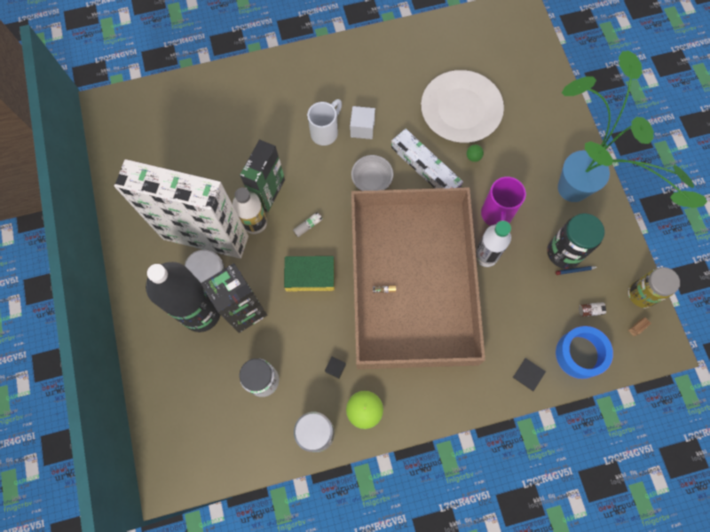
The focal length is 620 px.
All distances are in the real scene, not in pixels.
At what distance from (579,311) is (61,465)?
1.77 metres

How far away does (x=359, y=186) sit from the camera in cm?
143.1

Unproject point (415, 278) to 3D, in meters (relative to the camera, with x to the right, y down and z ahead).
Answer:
(0.135, 0.029, 1.374)

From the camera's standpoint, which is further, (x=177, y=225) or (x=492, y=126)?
(x=492, y=126)

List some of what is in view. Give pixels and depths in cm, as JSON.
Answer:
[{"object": "box", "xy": [233, 298], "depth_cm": 115.5}, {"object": "jar", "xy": [258, 377], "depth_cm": 121.3}, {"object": "mug", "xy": [323, 118], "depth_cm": 147.8}, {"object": "block", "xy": [639, 326], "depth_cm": 131.1}]

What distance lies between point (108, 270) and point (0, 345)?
1145 millimetres

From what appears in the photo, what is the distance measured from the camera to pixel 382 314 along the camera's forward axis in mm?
1351

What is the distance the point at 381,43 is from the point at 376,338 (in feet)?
2.47

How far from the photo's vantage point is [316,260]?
135.7 cm

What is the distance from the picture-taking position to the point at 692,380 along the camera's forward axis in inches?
85.39

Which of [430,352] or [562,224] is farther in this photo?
[562,224]

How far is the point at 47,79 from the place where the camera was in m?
1.33

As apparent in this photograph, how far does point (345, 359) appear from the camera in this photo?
4.350ft

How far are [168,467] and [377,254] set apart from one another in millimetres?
629

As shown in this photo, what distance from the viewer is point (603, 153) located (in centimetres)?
115.3

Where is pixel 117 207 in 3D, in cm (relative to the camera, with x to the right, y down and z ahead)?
(-55.1, -13.7, 143.6)

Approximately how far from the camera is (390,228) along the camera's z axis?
4.626 feet

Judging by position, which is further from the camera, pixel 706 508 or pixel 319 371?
pixel 706 508
